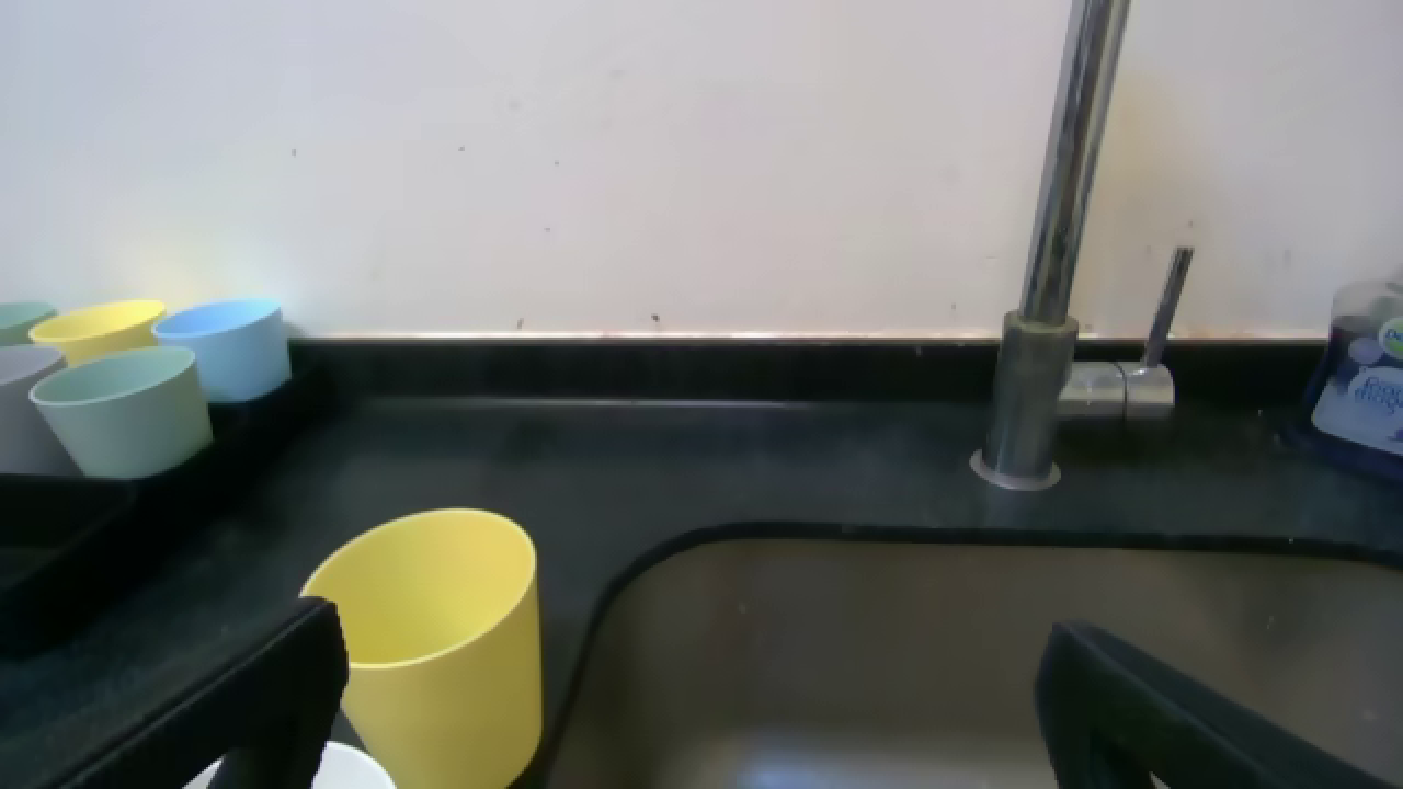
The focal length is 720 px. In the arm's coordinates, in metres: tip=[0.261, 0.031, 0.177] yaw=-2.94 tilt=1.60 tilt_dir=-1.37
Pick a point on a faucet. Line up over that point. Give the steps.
Faucet: at (1064, 242)
Where the gripper would land: below the picture
Gap right in the picture: about 0.171 m
Gap up in the picture: about 0.275 m
Picture right, in the arm's axes = (cos(yaw), sin(yaw)) = (cos(-2.94), sin(-2.94)) = (-0.980, -0.200)
Picture up, in the arm's axes = (-sin(yaw), cos(yaw)) = (0.200, -0.980)
Move = gap right * picture right + gap up * picture up = 0.171 * (-0.980, -0.200) + 0.275 * (0.200, -0.980) = (-0.113, -0.304) m
Target = tip + move = (0.261, 0.031) + (-0.113, -0.304) = (0.148, -0.273) m
Distance to move = sqrt((-0.113)^2 + (-0.304)^2) = 0.324 m
Lined up before the move (within 0.02 m)? 0.324 >= 0.02, so no
